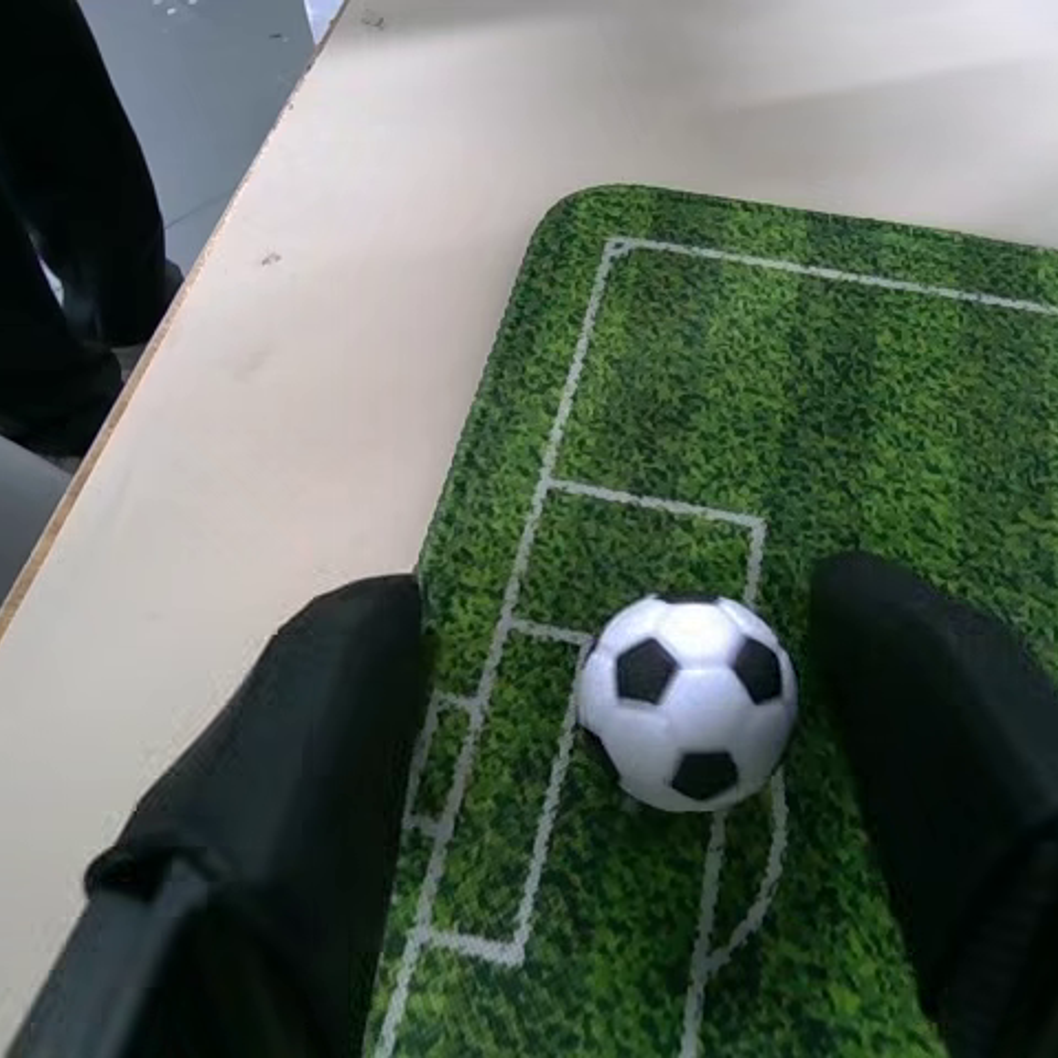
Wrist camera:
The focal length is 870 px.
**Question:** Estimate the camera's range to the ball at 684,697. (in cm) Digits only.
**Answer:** 8.5

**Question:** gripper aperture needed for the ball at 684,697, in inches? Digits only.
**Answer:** 0.9

